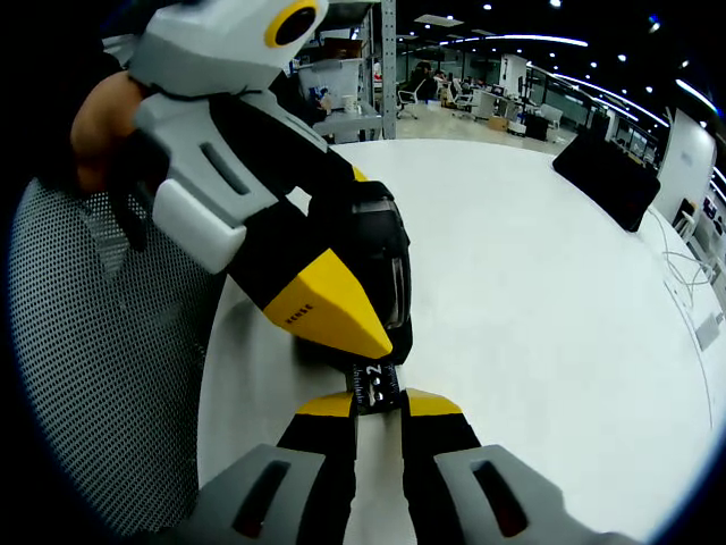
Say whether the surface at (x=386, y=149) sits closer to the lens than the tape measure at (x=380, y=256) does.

no

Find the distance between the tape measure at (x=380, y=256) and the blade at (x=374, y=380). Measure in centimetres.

Around 6.4 cm, point to point.

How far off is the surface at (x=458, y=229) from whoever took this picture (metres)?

0.219 m or so.

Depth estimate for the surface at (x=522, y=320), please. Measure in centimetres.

About 15.0 cm from the camera.

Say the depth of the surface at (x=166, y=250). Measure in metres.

I'd say 0.145 m.

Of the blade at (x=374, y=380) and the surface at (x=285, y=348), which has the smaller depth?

It's the blade at (x=374, y=380).

